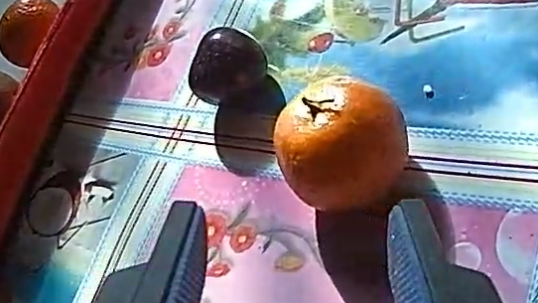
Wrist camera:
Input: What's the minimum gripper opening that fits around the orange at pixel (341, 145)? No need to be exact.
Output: The orange at pixel (341, 145) measures 0.03 metres across.
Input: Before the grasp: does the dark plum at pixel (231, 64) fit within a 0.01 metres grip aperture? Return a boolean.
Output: false
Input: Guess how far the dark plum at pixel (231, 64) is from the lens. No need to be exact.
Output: The range from the camera to the dark plum at pixel (231, 64) is 0.20 metres.
